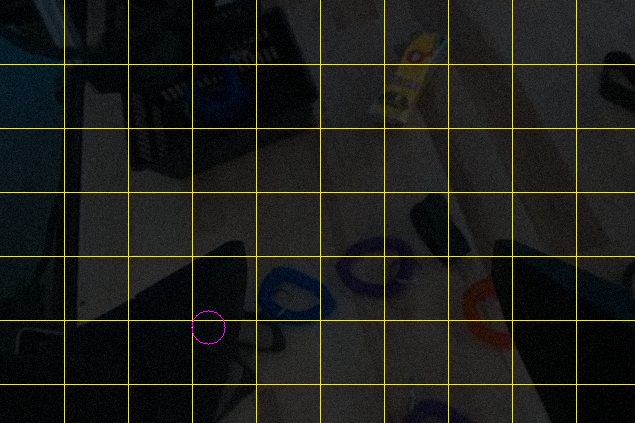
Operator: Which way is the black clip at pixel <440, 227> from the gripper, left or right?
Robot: right
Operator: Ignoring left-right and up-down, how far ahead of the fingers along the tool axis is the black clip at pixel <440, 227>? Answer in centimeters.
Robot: 17.8
